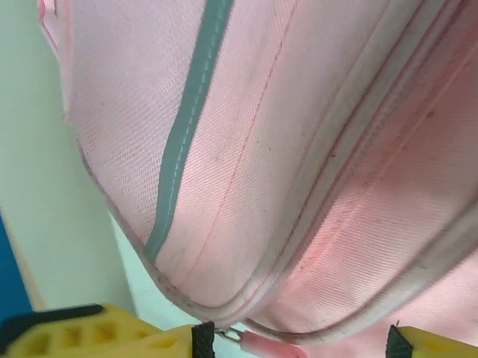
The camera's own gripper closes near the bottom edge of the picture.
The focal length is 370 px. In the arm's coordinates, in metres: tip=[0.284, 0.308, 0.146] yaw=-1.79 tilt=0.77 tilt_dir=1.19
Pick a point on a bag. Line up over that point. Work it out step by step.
Bag: pixel (372, 147)
Going straight down, the gripper lands at: (377, 289)
Offset right in the image ≈ -0.003 m
Offset up in the image ≈ 0.046 m
Image right, in the arm's axes = (cos(yaw), sin(yaw)) = (cos(-1.79), sin(-1.79)) = (-0.217, -0.976)
Image up, in the arm's axes = (-sin(yaw), cos(yaw)) = (0.976, -0.217)
Move = offset right × image right + offset up × image up = -0.003 × (-0.217, -0.976) + 0.046 × (0.976, -0.217) = (0.046, -0.007) m
Goal = tip + move = (0.284, 0.308) + (0.046, -0.007) = (0.330, 0.301) m
Length of the move = √(0.046² + (-0.007)²) = 0.047 m
Already lined up (within 0.02 m)? 0.047 ≥ 0.02, so no
